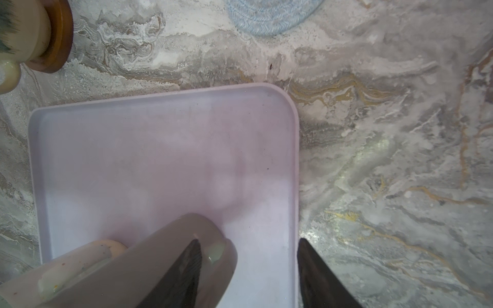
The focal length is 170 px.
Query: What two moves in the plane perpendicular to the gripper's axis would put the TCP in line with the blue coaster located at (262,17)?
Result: 0.012m right, then 0.118m up
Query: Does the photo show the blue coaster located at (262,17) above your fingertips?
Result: yes
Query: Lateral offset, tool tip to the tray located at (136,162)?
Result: 0.136m left
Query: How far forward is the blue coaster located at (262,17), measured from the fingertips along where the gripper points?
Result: 0.122m
